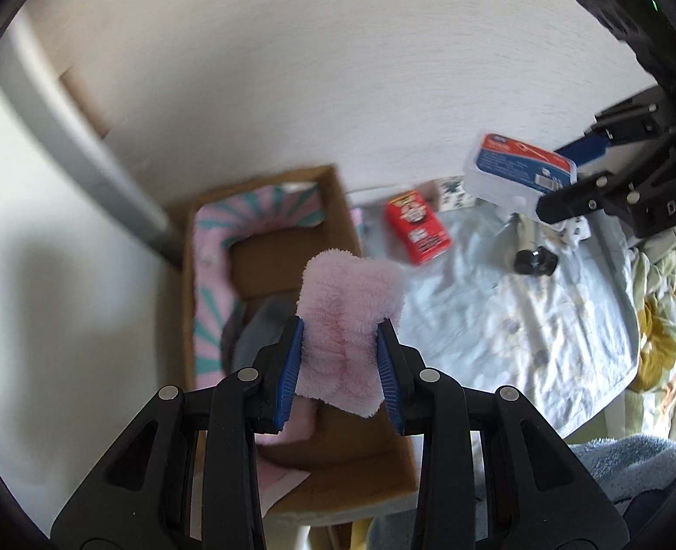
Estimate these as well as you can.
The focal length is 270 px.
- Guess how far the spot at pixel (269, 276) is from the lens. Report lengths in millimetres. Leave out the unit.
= 361
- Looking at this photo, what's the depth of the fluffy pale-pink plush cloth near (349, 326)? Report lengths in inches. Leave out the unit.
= 4.5
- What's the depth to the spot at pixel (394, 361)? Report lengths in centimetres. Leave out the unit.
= 8.9
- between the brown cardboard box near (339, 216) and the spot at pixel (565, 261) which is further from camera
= spot at pixel (565, 261)
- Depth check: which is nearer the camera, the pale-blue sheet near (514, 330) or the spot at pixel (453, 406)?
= spot at pixel (453, 406)
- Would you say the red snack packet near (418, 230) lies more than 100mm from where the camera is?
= Yes
